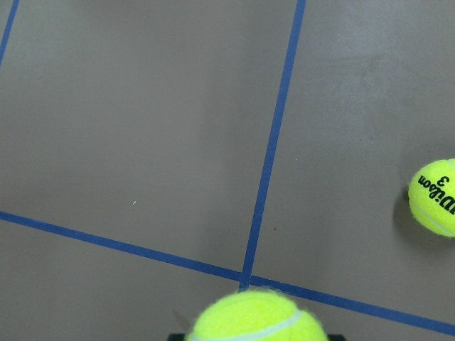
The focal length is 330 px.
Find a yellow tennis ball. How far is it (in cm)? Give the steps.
Pixel: (431, 186)
Edges: (431, 163), (431, 230)
Size in the image = 230 − 163 = 67 px
Actual size ≈ 5.9 cm
Distance = focal length × actual size / size in the image = 330 × 5.9 / 67 = 29.1 cm
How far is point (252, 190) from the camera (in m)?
0.362
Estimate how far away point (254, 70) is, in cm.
38.2
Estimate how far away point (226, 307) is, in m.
0.154
